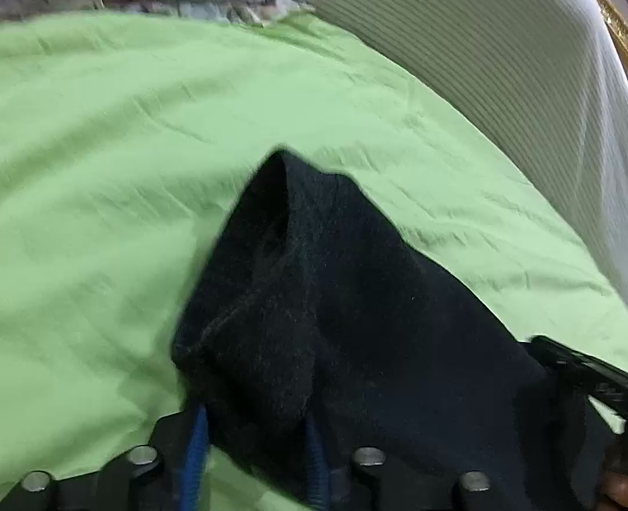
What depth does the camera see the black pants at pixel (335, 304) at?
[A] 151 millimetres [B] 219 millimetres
[A] 151 millimetres
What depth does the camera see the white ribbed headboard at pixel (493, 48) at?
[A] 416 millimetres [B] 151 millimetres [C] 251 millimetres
[A] 416 millimetres
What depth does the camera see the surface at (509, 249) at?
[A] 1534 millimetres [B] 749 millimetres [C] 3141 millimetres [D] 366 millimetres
[D] 366 millimetres
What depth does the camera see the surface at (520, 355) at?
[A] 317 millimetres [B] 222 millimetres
[B] 222 millimetres
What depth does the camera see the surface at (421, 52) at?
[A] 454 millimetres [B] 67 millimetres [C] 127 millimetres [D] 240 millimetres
[A] 454 millimetres
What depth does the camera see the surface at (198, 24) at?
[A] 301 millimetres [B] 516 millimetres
[A] 301 millimetres
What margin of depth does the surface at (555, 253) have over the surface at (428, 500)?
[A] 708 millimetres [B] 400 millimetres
[B] 400 millimetres
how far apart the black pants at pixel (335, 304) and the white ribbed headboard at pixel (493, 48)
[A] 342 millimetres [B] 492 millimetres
[B] 492 millimetres
